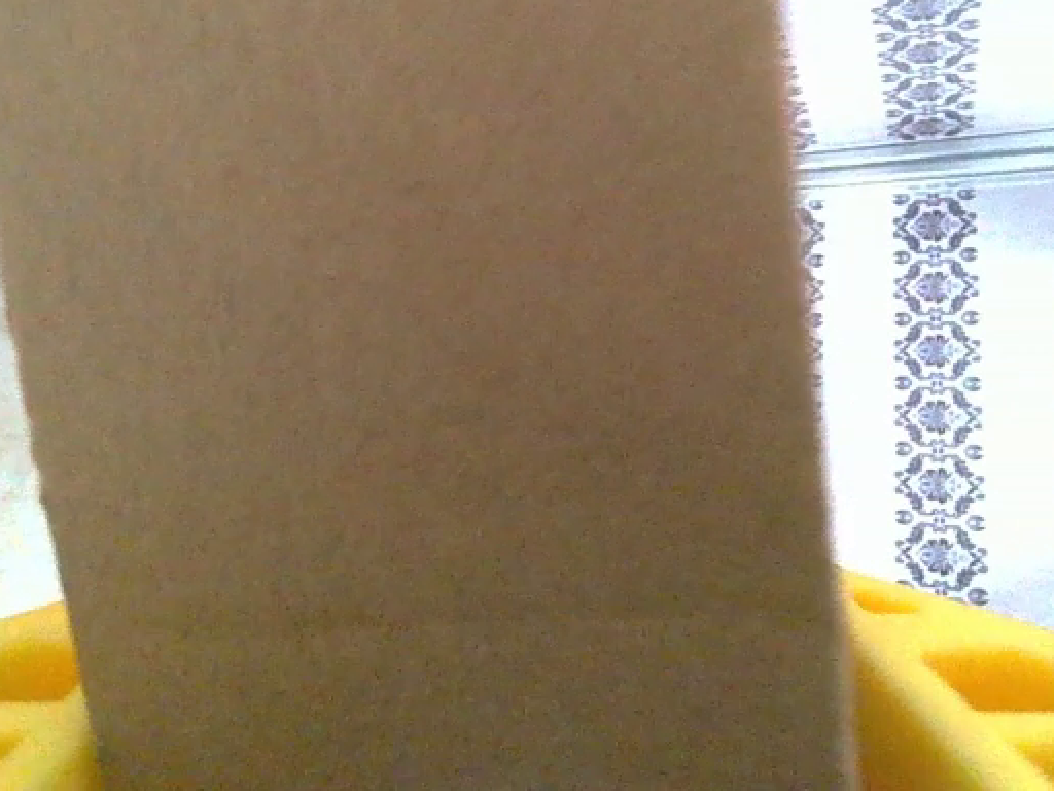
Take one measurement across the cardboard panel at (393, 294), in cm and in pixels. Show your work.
True size: about 5.2 cm
Edges: (13, 333), (800, 254)
Size in the image = sqrt((800 - 13)^2 + (333 - 254)^2) = 791 px
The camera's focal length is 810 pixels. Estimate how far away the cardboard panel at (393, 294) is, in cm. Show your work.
Distance from the camera = focal length * true size / size in the image = 810 * 5.2 / 791 = 5.3 cm
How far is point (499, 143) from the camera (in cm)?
5.1
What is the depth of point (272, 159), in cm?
5.2
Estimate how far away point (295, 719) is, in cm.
5.7
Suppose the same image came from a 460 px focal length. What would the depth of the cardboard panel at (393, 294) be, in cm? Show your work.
Distance from the camera = focal length * true size / size in the image = 460 * 5.2 / 791 = 3.0 cm
